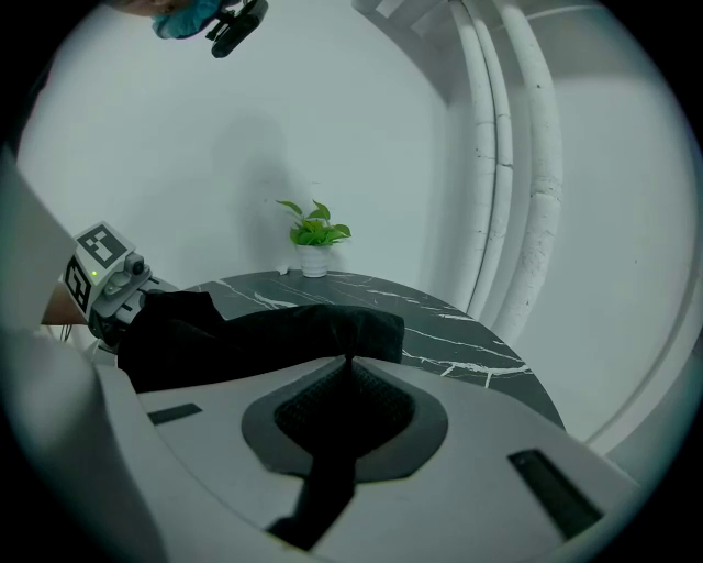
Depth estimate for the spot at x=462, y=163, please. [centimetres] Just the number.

56.2

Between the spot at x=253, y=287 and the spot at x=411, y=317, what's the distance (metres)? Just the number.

0.392

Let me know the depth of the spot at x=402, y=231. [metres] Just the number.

0.674

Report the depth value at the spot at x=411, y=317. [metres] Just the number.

0.307

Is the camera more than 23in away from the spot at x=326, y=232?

no

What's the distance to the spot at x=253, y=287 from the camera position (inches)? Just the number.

15.9

